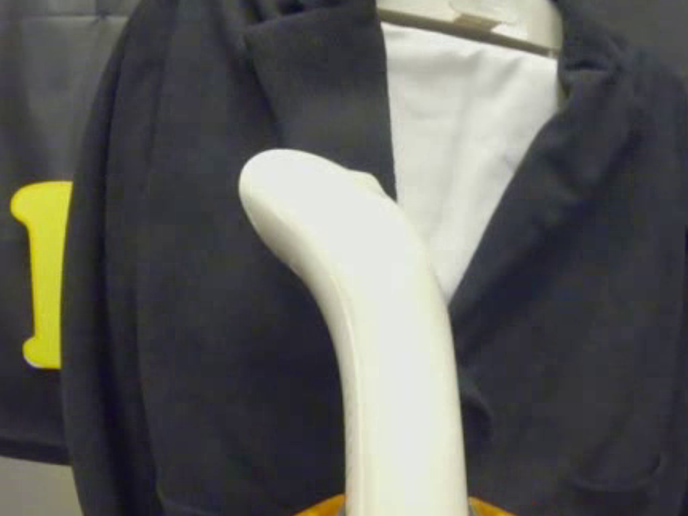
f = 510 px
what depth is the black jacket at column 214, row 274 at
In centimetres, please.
The depth is 25.0 cm.
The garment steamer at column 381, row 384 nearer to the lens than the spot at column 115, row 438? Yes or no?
yes
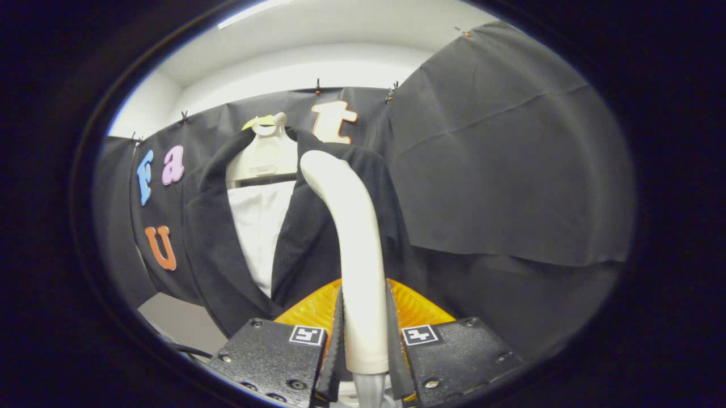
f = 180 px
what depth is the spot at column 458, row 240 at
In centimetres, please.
The depth is 43.5 cm.
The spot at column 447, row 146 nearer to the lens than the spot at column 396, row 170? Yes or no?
yes
